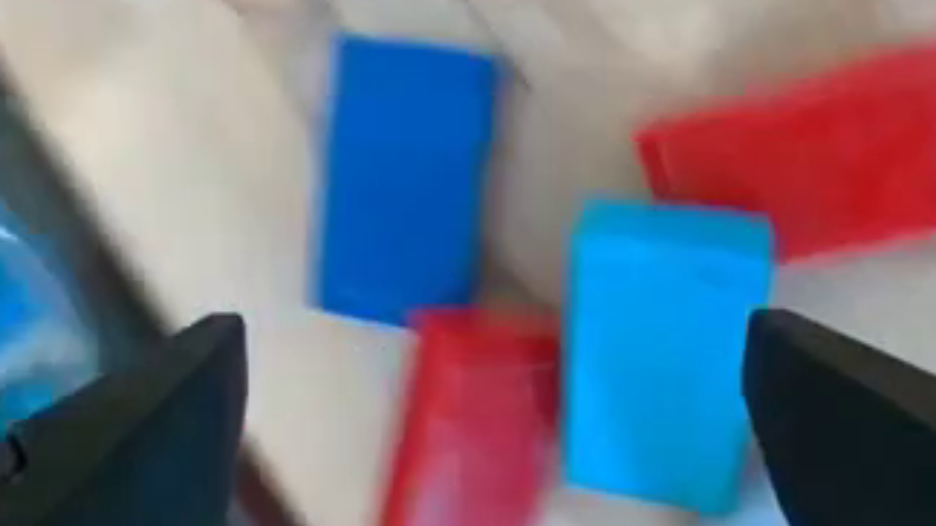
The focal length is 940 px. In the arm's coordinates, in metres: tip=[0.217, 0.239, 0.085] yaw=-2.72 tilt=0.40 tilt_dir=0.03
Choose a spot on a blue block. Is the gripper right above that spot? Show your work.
Blue block: at (668, 261)
Spot straight below the gripper: (612, 226)
Offset right in the picture: about 0.011 m
Offset up in the picture: about -0.006 m
Picture right, in the arm's axes = (cos(yaw), sin(yaw)) = (cos(-2.72), sin(-2.72)) = (-0.912, -0.409)
Picture up, in the arm's axes = (-sin(yaw), cos(yaw)) = (0.409, -0.912)
Move = offset right * picture right + offset up * picture up = 0.011 * (-0.912, -0.409) + (-0.006) * (0.409, -0.912) = (-0.012, 0.001) m
Target = tip + move = (0.217, 0.239) + (-0.012, 0.001) = (0.205, 0.240) m
Distance to move = sqrt((-0.012)^2 + 0.001^2) = 0.012 m
Lined up (within 0.02 m)? 0.012 < 0.02, so yes
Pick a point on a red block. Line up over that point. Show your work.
Red block: at (868, 154)
Spot straight below the gripper: (612, 226)
Offset right in the picture: about 0.042 m
Offset up in the picture: about 0.013 m
Picture right, in the arm's axes = (cos(yaw), sin(yaw)) = (cos(-2.72), sin(-2.72)) = (-0.912, -0.409)
Picture up, in the arm's axes = (-sin(yaw), cos(yaw)) = (0.409, -0.912)
Move = offset right * picture right + offset up * picture up = 0.042 * (-0.912, -0.409) + 0.013 * (0.409, -0.912) = (-0.033, -0.029) m
Target = tip + move = (0.217, 0.239) + (-0.033, -0.029) = (0.184, 0.210) m
Distance to move = sqrt((-0.033)^2 + (-0.029)^2) = 0.044 m
Lined up to begin with (within 0.02 m)? 0.044 >= 0.02, so no
